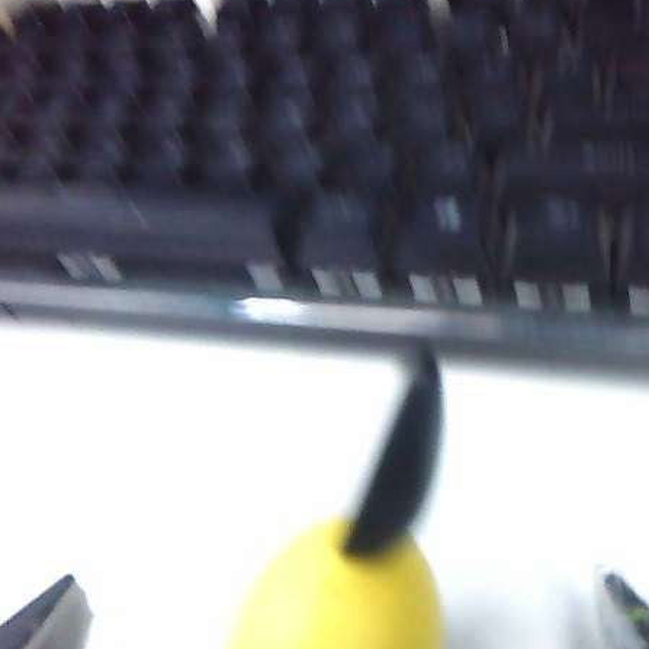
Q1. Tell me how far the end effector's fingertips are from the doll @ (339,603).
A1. 0.018 m

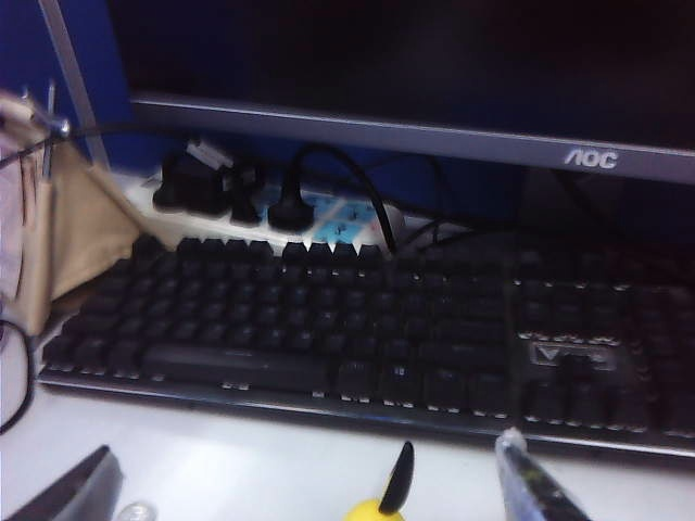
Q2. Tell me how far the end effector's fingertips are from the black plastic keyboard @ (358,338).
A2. 0.186 m

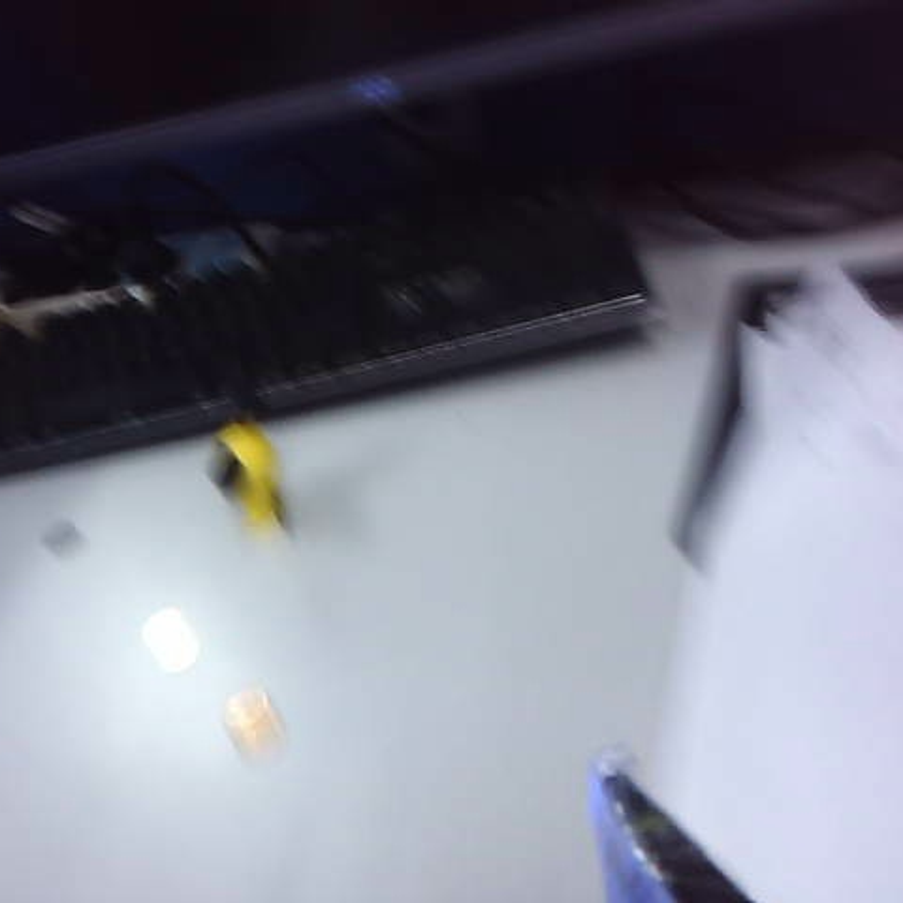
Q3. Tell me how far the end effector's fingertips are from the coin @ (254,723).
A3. 0.244 m

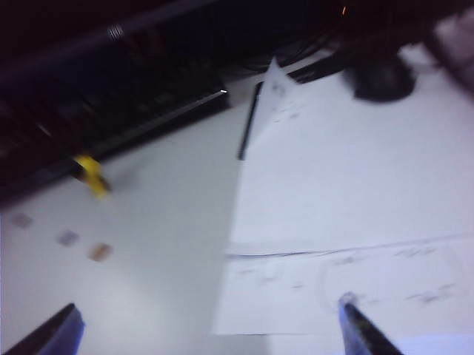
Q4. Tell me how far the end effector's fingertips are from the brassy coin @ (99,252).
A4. 0.279 m

